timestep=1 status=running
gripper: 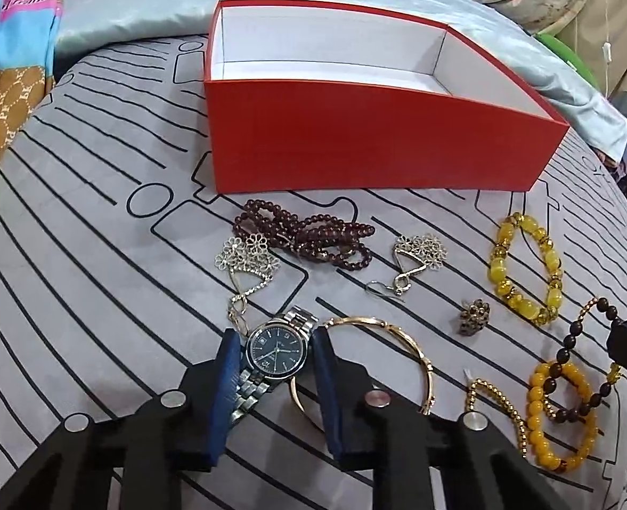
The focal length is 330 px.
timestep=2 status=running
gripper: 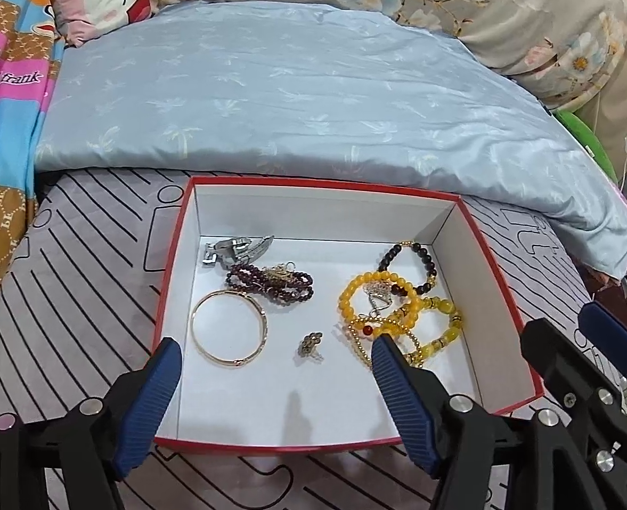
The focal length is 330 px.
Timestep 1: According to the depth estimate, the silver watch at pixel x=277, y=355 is 12 centimetres from the camera.
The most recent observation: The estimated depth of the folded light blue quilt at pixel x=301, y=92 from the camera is 41 centimetres.
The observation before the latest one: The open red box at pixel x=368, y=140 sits 15 centimetres from the camera.
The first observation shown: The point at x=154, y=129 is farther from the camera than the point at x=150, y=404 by 12 centimetres.
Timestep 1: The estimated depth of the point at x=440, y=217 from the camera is 18 centimetres.
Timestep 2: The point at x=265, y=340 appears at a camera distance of 22 centimetres.
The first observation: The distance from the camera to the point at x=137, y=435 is 6 centimetres.
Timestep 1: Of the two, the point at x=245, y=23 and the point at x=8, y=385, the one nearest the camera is the point at x=8, y=385.
